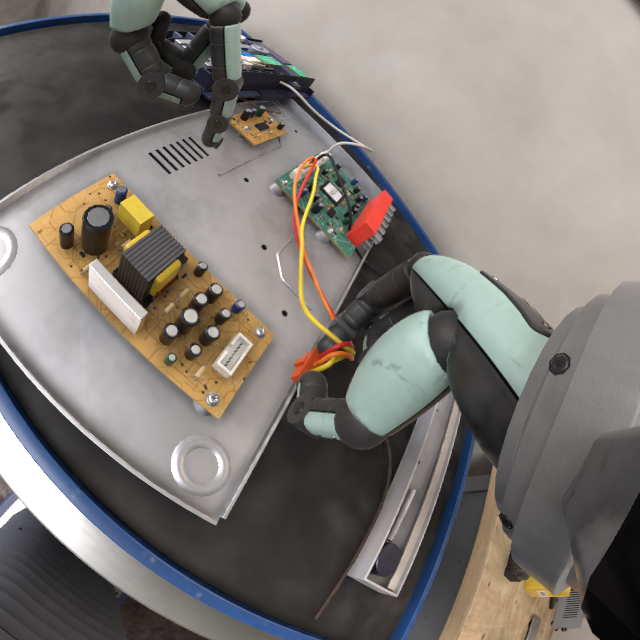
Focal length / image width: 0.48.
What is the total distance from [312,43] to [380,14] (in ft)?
0.384

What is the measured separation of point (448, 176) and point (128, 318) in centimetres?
42.3

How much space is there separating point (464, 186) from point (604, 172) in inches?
8.45

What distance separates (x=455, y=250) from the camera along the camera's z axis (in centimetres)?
43.0

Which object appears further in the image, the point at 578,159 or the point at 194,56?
the point at 578,159

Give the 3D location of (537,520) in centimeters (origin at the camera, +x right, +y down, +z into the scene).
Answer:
(3.1, 2.9, 2.9)

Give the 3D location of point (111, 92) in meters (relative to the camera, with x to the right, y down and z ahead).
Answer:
(-0.172, -0.188, 0.160)

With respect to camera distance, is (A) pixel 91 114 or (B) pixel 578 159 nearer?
(A) pixel 91 114

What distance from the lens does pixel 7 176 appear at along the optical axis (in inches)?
3.84

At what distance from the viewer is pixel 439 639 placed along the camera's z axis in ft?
0.915

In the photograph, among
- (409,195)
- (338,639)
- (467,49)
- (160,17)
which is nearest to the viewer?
(160,17)

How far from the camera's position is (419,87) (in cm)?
31.8

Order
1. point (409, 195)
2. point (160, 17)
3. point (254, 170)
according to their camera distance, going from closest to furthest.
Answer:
point (160, 17), point (254, 170), point (409, 195)

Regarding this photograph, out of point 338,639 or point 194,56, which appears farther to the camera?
point 338,639

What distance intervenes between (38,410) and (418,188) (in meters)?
0.477

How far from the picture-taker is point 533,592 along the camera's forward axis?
43.9 cm

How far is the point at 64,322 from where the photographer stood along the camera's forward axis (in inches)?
4.27

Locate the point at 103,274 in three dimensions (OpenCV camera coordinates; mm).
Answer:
(-89, -19, 103)

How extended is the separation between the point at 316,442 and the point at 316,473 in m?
0.020

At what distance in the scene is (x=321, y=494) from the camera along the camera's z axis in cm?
17.1

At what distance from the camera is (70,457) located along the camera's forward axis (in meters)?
0.094

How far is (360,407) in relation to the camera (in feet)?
0.280

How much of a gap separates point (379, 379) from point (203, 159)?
0.209m
